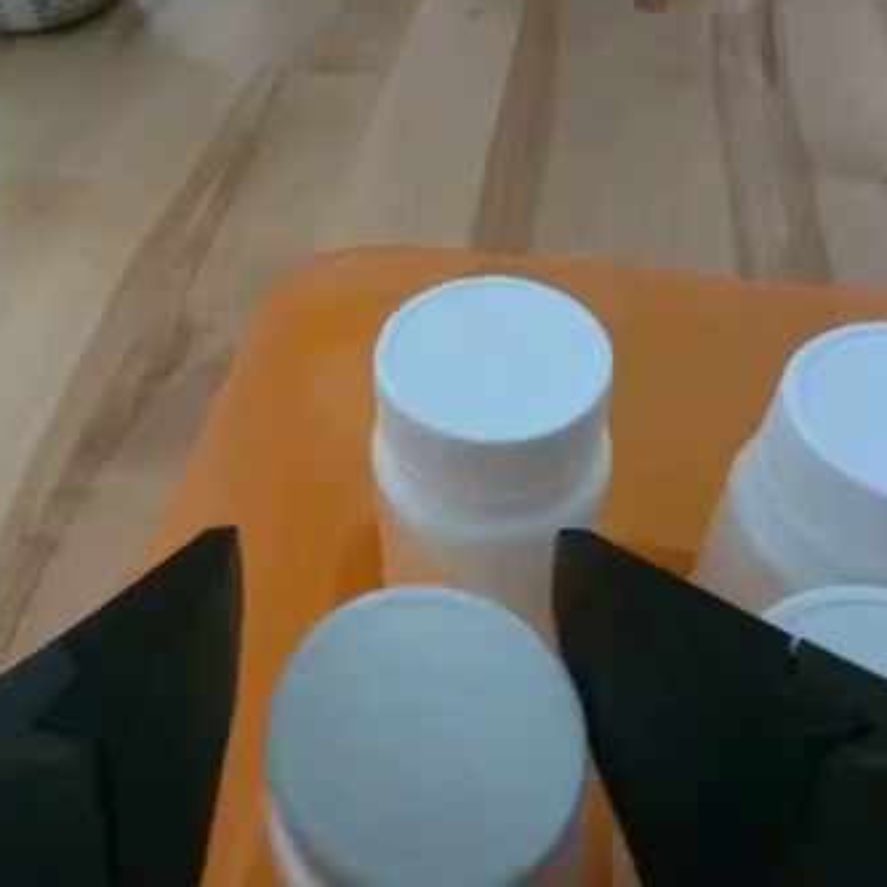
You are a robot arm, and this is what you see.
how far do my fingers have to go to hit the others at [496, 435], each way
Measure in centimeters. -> right 2 cm / up 1 cm / forward 2 cm
